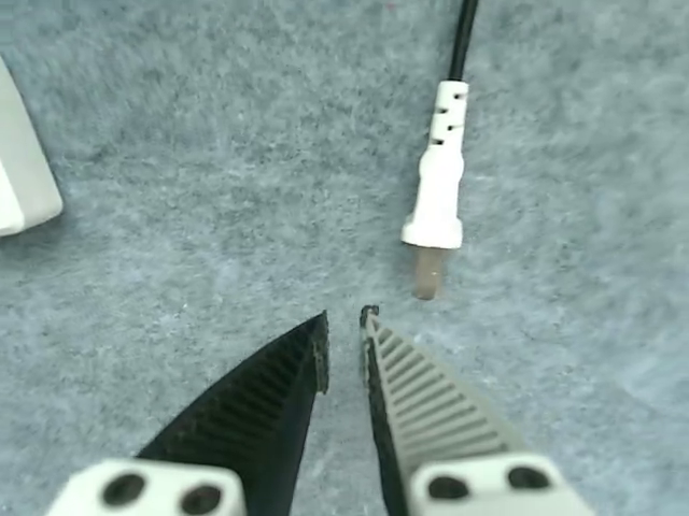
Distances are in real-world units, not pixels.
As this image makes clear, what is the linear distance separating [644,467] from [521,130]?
12.8 centimetres

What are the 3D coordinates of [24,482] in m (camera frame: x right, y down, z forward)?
(-0.125, 0.088, 0.190)

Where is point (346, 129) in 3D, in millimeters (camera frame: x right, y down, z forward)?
(1, -34, 127)

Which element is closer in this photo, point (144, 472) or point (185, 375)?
point (144, 472)

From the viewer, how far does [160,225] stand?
5.54 inches

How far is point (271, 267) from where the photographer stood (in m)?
0.144

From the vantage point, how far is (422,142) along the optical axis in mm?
127

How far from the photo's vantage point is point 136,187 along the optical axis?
0.447 ft

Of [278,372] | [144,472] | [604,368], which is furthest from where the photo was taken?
[604,368]

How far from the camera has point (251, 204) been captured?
13.6 centimetres

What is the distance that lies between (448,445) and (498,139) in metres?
0.079

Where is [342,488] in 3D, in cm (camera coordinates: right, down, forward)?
(0.0, 8.5, 17.9)

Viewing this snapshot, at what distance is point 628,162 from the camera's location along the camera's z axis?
0.414ft

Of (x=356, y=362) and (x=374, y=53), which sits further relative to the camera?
(x=356, y=362)

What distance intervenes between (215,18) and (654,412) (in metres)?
0.175

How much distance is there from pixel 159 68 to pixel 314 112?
4.0 cm

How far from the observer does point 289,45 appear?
0.391 ft

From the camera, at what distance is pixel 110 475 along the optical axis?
0.070 metres

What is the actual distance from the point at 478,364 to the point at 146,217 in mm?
110

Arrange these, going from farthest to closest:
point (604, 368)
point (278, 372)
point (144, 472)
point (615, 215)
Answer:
point (604, 368) → point (615, 215) → point (278, 372) → point (144, 472)

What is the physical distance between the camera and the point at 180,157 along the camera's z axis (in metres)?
0.132

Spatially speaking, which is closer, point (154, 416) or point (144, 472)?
point (144, 472)
